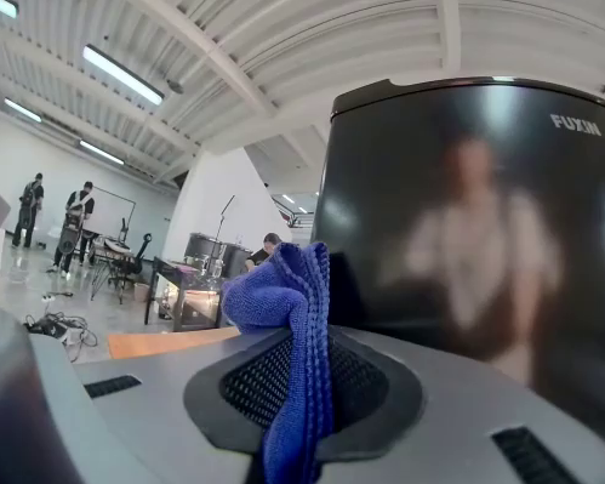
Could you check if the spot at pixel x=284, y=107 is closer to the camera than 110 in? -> Yep
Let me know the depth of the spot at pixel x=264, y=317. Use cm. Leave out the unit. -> 9.8
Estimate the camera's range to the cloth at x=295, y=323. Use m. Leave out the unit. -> 0.094
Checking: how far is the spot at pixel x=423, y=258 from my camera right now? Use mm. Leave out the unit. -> 86
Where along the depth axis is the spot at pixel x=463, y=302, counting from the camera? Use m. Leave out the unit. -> 0.070
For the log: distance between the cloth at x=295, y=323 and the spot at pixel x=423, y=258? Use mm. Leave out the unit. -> 76
